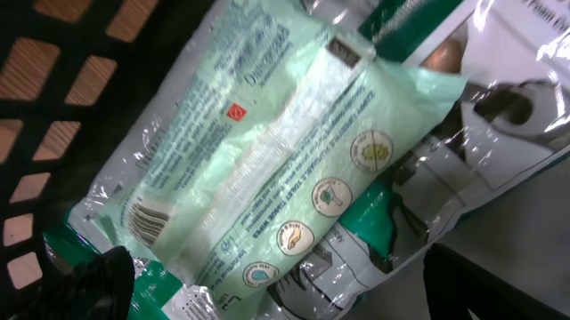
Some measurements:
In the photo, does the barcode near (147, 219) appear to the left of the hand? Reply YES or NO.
YES
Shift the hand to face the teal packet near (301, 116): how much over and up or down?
Right 0.6 centimetres; up 4.5 centimetres
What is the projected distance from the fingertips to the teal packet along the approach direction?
1.7 centimetres
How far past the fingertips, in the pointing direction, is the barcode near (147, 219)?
1.8 centimetres
